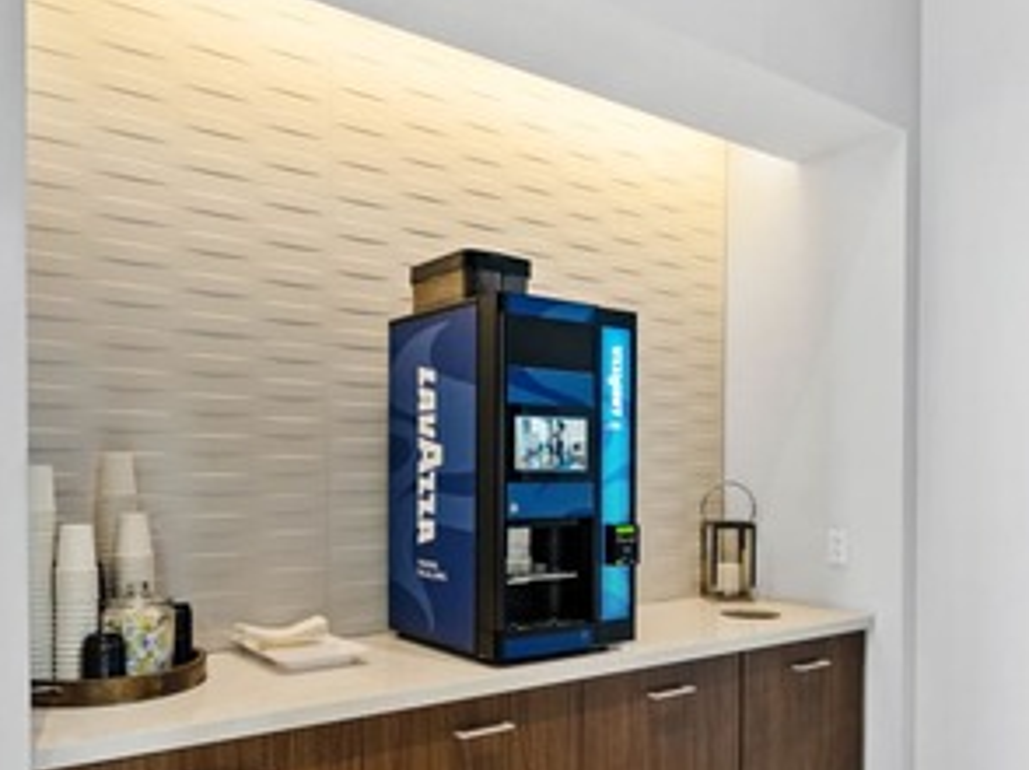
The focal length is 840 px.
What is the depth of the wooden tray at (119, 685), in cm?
174.0
